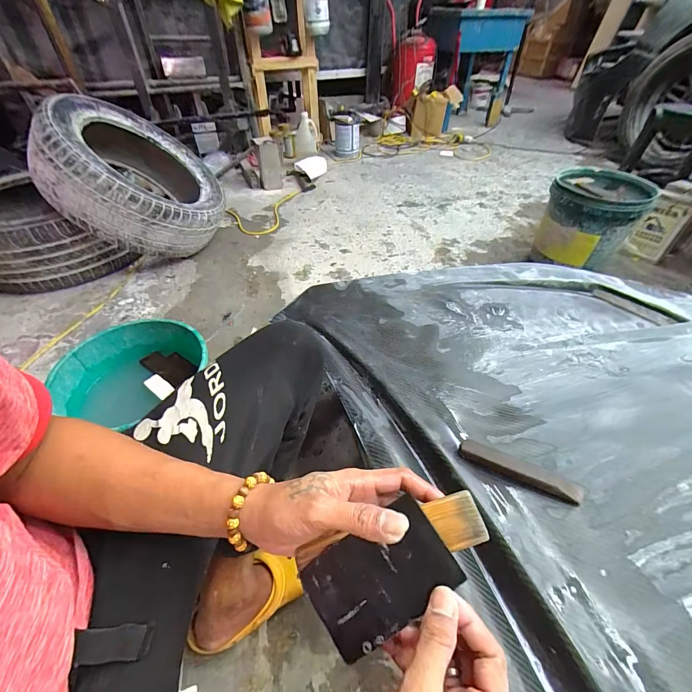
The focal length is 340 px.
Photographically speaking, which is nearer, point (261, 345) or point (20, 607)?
point (20, 607)

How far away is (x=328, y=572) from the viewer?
26.7cm

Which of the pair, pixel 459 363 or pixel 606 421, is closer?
pixel 606 421

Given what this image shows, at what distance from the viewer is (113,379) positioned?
71.4 centimetres

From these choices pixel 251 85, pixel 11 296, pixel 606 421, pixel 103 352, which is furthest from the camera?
pixel 251 85

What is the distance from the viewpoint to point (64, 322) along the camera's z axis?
110.3 centimetres

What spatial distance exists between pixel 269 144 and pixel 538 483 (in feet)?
6.684

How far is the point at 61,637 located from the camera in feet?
0.730

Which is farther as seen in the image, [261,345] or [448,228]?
[448,228]

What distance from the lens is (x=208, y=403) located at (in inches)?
16.43

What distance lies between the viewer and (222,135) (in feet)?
7.462

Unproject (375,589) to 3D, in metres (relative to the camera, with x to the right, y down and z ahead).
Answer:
(0.022, 0.181, 0.250)

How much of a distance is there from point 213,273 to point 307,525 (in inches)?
48.84

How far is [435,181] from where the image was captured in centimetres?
202.7

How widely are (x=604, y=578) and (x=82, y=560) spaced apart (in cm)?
51.0

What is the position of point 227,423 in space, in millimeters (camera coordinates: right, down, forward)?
(-142, 93, 403)

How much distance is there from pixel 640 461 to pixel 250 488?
45.0 cm

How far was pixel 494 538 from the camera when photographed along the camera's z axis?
1.206ft

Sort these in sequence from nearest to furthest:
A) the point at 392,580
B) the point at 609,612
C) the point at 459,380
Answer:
the point at 392,580 < the point at 609,612 < the point at 459,380

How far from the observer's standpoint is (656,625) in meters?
0.314

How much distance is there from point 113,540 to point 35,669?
14.1cm

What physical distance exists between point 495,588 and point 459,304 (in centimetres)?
47.5

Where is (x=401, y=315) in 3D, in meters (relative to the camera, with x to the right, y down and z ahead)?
(0.109, -0.060, 0.657)
